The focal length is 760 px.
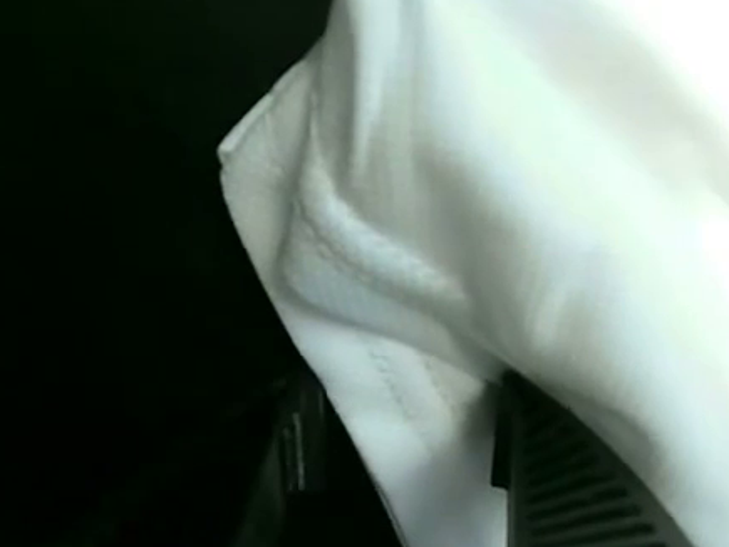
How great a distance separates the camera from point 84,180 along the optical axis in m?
0.117

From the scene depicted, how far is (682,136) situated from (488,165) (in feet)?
0.103

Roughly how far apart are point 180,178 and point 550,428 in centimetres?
6.7

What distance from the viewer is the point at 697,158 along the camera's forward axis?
0.119m

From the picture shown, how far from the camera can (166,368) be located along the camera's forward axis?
0.427 feet

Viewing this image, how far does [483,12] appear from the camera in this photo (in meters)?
0.107

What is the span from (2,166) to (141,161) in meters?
0.021

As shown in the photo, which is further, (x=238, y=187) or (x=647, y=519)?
(x=238, y=187)

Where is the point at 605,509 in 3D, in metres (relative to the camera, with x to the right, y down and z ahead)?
(0.030, 0.029, 0.095)

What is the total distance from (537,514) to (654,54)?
67 millimetres

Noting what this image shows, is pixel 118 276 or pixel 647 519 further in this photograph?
pixel 118 276

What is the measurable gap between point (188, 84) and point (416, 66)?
0.034m

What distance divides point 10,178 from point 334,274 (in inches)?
2.04

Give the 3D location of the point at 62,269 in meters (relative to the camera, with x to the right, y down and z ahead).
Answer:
(-0.049, -0.001, 0.122)

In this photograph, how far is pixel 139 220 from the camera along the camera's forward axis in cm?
12.0

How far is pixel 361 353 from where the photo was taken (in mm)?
126

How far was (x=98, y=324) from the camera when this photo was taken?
0.126 meters

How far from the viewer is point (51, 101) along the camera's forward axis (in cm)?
11.2

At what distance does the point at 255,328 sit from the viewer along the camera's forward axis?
127mm

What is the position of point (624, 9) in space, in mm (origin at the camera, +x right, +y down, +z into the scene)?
(37, -38, 109)
